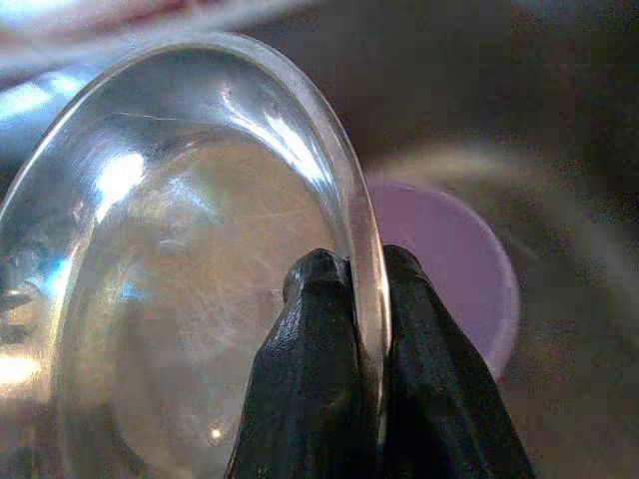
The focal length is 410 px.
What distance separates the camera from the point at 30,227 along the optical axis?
16.1 centimetres

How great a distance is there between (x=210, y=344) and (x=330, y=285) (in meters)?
0.08

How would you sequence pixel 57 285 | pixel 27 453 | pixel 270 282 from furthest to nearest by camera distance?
pixel 57 285 → pixel 27 453 → pixel 270 282

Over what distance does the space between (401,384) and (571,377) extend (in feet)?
0.66

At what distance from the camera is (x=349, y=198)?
0.250 feet

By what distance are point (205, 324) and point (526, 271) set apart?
0.647 feet

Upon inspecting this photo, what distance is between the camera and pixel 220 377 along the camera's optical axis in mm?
128

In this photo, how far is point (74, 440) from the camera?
0.486 ft

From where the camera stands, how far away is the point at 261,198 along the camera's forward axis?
0.13 meters

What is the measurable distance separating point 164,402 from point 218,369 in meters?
0.03

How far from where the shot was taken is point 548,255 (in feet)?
0.80

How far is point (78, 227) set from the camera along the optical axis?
16.9 centimetres

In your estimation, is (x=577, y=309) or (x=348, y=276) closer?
(x=348, y=276)

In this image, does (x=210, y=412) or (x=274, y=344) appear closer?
(x=274, y=344)

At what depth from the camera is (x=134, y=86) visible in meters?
0.14

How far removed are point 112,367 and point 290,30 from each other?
16.5 cm

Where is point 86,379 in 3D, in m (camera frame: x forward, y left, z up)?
(0.155, 0.092, -0.058)

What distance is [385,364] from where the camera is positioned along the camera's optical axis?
6.6 centimetres

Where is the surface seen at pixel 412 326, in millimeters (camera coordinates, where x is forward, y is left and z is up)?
(65, -15, -15)

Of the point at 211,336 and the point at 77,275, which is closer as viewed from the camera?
the point at 211,336

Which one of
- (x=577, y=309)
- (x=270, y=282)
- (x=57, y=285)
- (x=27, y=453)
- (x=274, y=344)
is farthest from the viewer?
(x=577, y=309)

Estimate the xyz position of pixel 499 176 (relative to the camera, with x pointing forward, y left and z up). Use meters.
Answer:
(0.267, -0.120, 0.038)

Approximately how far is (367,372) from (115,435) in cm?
12.3
